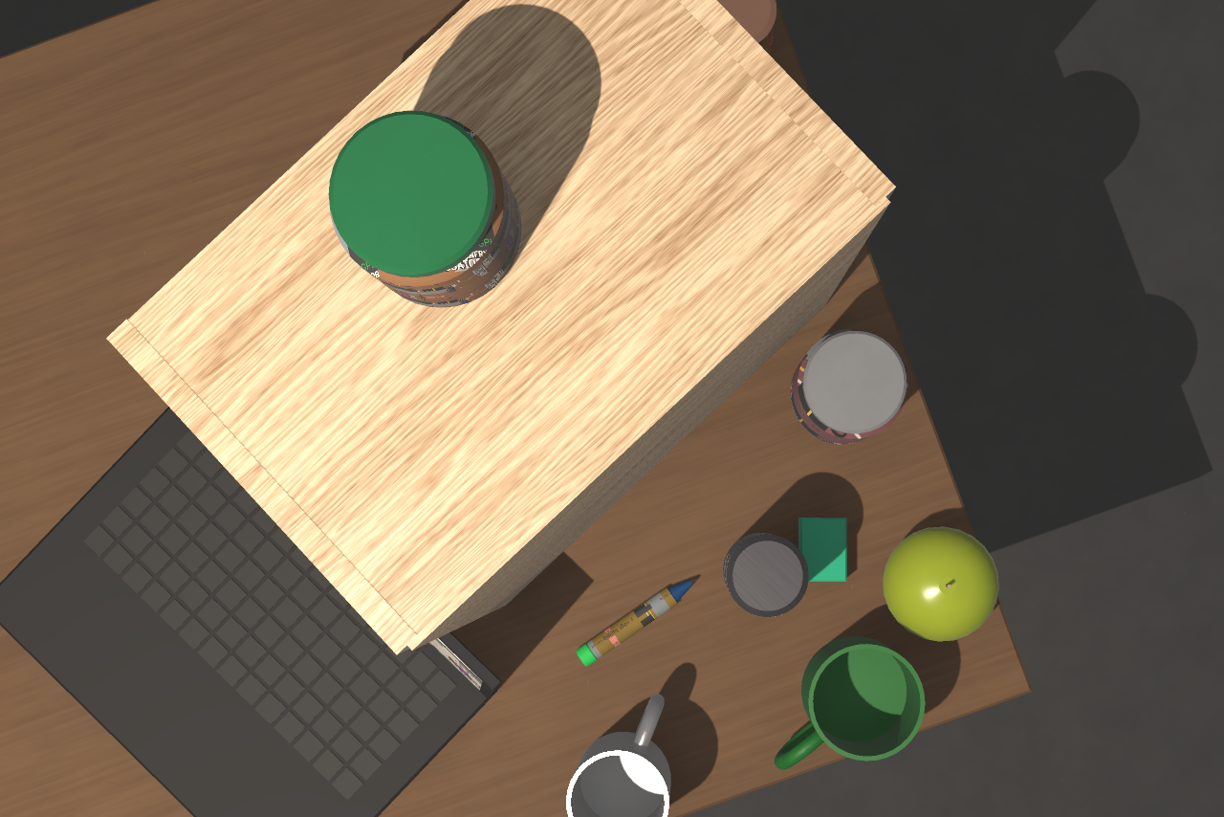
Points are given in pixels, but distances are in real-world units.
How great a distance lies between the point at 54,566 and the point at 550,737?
0.373m

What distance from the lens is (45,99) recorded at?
145.5 centimetres

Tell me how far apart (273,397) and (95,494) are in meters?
0.519

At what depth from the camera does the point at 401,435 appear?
95.1 centimetres

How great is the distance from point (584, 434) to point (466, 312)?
0.081 metres

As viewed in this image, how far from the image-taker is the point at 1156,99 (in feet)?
7.088

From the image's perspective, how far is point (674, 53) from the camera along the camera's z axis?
0.955 meters

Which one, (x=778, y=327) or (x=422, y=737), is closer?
(x=778, y=327)

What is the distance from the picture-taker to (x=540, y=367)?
3.116ft

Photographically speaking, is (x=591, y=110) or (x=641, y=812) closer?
(x=591, y=110)

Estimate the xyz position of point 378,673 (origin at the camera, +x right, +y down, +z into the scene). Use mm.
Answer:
(-165, 186, 1410)

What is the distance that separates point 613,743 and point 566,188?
50.8 centimetres

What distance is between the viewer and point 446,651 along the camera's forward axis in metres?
1.296

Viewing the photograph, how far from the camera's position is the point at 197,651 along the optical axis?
141.7cm

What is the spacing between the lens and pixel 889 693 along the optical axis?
55.26 inches

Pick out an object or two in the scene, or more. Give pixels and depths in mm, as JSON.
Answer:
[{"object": "mug", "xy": [857, 702], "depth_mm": 1404}, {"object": "laptop", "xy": [229, 646], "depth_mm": 1416}]

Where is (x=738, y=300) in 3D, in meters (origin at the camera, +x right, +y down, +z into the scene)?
(0.060, -0.051, 0.948)

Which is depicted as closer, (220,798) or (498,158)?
(498,158)
